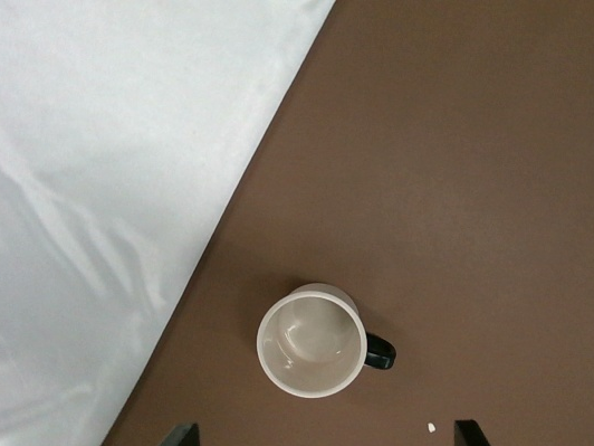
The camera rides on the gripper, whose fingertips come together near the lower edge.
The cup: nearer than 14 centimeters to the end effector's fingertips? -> Nope.
